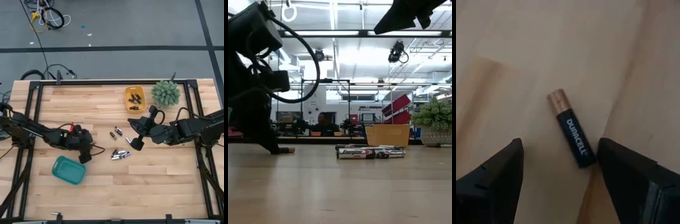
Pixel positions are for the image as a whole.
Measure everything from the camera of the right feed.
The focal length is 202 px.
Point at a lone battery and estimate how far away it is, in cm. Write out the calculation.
Pixel: (571, 136)
Endpoints: (553, 91), (588, 165)
Size in the image = sqrt((588 - 553)**2 + (165 - 91)**2) = 82 px
Actual size ~ 4.5 cm
Distance from the camera = focal length * actual size / size in the image = 202 * 4.5 / 82 = 11.1 cm
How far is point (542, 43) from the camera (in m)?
0.12
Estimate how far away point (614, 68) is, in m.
0.12
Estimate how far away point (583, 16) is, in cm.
12.7
